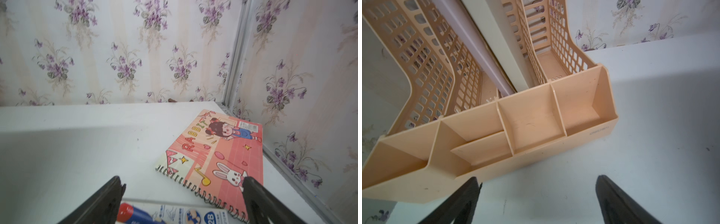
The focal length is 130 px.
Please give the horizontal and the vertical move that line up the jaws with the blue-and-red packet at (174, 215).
Left by 0.009 meters; down by 0.113 meters.
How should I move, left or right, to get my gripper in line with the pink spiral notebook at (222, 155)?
Right.
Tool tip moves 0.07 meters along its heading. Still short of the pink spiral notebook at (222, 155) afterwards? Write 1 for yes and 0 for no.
1
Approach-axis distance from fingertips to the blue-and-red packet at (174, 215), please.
Approximately 0.034 meters.
